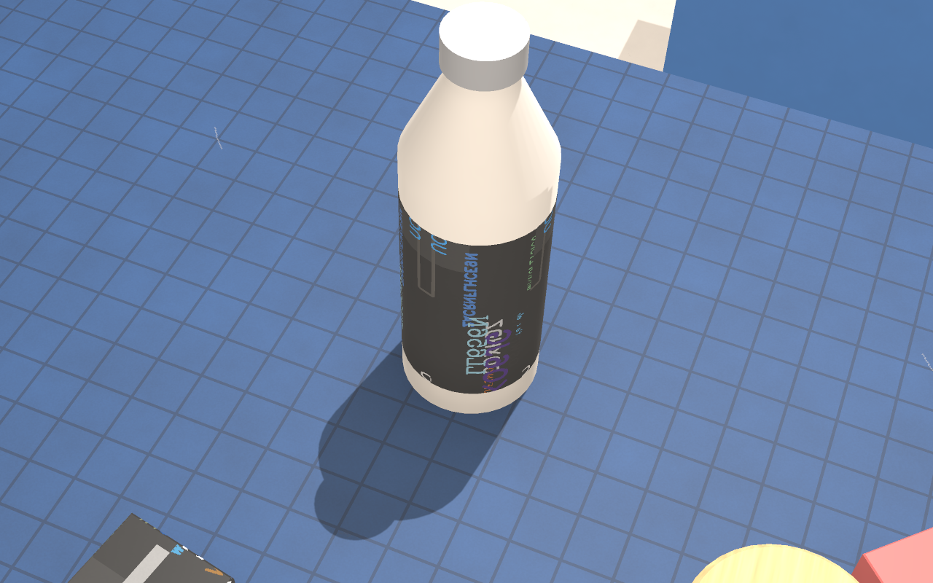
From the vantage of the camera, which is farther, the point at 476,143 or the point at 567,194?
the point at 567,194

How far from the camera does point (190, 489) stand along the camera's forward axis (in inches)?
20.56

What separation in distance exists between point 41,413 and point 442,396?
0.554ft

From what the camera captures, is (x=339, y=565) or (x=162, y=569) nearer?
(x=162, y=569)

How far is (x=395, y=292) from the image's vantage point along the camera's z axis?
58.9 cm

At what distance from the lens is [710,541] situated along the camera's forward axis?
0.513 meters

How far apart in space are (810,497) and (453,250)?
18.5cm

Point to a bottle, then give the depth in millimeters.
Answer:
(476, 217), 452 millimeters

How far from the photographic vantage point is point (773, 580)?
0.395m

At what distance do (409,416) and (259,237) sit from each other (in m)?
0.123

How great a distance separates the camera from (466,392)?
53.6 cm

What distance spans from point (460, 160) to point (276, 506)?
0.169 metres

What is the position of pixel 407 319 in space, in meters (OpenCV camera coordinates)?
(-0.024, 0.011, 0.525)

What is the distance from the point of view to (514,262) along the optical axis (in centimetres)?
47.6

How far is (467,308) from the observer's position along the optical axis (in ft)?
1.614

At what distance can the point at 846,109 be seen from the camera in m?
1.285

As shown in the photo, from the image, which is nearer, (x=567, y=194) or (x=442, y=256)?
(x=442, y=256)

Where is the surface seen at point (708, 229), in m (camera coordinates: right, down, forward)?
(0.115, -0.030, 0.617)
